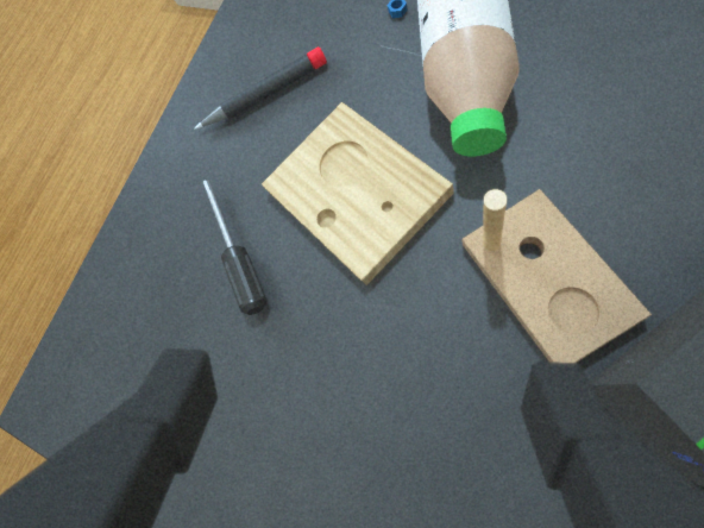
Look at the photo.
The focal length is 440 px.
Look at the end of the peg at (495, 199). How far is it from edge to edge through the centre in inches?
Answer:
0.4 in
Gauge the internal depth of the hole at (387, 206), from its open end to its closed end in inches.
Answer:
0.2 in
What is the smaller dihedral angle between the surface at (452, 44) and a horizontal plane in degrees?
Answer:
19 deg
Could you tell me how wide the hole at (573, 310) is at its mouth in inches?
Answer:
1.0 in
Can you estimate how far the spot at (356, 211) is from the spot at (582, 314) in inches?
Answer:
5.5 in
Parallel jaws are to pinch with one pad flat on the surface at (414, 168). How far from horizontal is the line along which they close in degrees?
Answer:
90 deg
